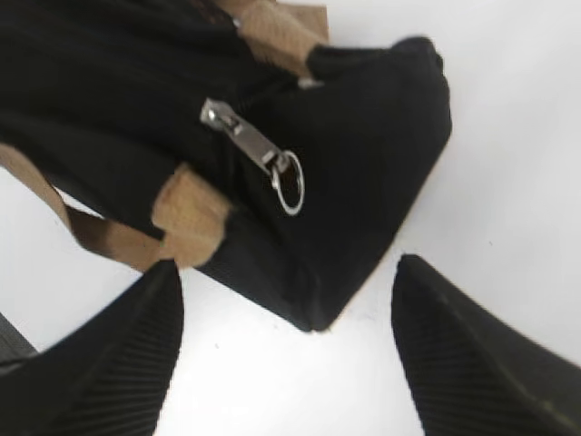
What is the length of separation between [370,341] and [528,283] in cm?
10.4

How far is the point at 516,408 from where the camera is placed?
0.062m

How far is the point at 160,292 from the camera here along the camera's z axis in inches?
3.96

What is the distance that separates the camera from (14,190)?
347 mm

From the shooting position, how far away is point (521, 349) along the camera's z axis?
0.077 m

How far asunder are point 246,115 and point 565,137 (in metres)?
0.224

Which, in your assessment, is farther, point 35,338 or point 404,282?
point 35,338

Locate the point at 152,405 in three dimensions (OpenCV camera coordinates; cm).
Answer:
(-3.1, 4.5, 9.8)

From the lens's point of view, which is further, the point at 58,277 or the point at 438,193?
the point at 58,277

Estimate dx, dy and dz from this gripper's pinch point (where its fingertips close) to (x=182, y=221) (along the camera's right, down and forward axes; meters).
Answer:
(-0.034, -0.019, 0.024)

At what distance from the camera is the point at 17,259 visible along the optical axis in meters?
0.345

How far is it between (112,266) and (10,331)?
0.360 ft

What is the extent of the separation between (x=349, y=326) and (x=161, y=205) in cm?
19.1

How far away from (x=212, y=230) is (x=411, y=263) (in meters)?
0.065

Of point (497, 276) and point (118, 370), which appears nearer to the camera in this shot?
point (118, 370)

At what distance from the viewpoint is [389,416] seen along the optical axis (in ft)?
0.952

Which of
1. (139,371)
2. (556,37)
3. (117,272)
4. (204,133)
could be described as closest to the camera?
(139,371)

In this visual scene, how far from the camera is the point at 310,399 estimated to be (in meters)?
0.300

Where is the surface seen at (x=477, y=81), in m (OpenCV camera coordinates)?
(0.117, -0.076, 0.284)

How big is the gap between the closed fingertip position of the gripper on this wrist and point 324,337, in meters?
0.192

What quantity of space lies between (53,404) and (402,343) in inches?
3.14

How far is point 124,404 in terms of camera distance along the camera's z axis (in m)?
0.082

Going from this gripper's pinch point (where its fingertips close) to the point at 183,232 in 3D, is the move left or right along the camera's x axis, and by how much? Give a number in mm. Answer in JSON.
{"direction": "left", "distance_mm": 35}

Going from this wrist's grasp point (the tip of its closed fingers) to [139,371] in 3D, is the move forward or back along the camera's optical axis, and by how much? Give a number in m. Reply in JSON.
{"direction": "back", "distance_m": 0.031}

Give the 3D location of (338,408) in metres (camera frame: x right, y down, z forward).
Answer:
(0.030, 0.137, 0.297)

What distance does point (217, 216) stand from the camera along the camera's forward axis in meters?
0.141

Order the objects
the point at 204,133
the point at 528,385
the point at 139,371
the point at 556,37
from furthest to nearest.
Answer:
the point at 556,37 → the point at 204,133 → the point at 139,371 → the point at 528,385
